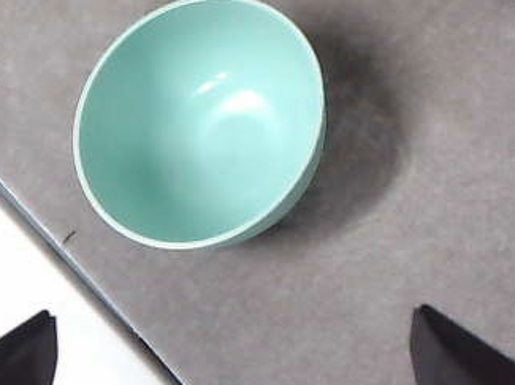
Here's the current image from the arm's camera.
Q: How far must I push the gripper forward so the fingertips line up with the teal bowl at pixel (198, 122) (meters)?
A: 0.250 m
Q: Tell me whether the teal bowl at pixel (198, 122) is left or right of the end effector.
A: left
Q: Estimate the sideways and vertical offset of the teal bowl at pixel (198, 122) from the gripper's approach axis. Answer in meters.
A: left: 0.017 m, down: 0.045 m
